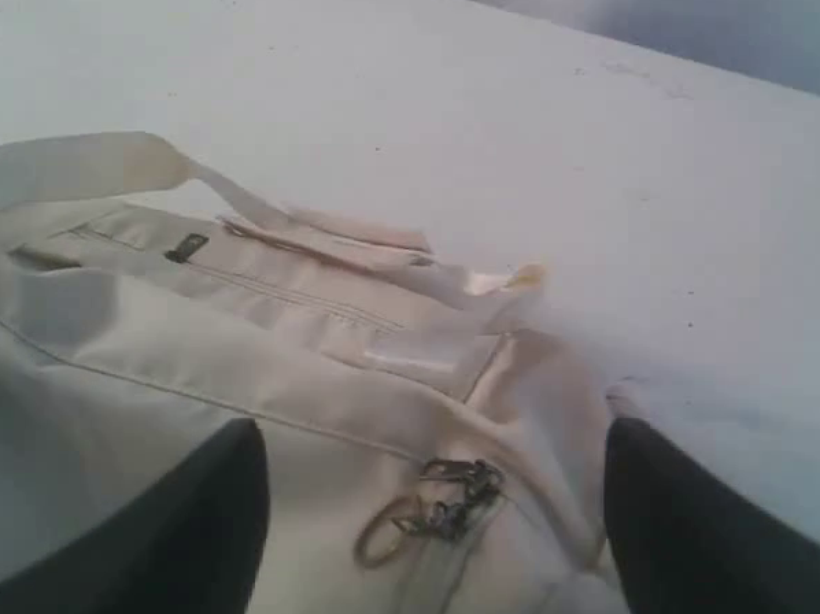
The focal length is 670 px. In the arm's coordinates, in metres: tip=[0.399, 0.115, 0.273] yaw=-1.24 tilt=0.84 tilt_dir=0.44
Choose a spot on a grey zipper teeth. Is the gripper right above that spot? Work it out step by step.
Grey zipper teeth: pixel (355, 313)
Going straight down, the gripper lands at: (475, 588)
Offset right in the image ≈ -0.063 m
Offset up in the image ≈ 0.137 m
Image right, in the arm's axes = (cos(yaw), sin(yaw)) = (cos(-1.24), sin(-1.24)) = (0.325, -0.946)
Image up, in the arm's axes = (-sin(yaw), cos(yaw)) = (0.946, 0.325)
Move = offset right * image right + offset up * image up = -0.063 * (0.325, -0.946) + 0.137 * (0.946, 0.325) = (0.109, 0.104) m
Target = tip + move = (0.399, 0.115) + (0.109, 0.104) = (0.508, 0.219) m
Distance to move = sqrt(0.109^2 + 0.104^2) = 0.151 m
Lined up (within 0.02 m)? 0.151 >= 0.02, so no
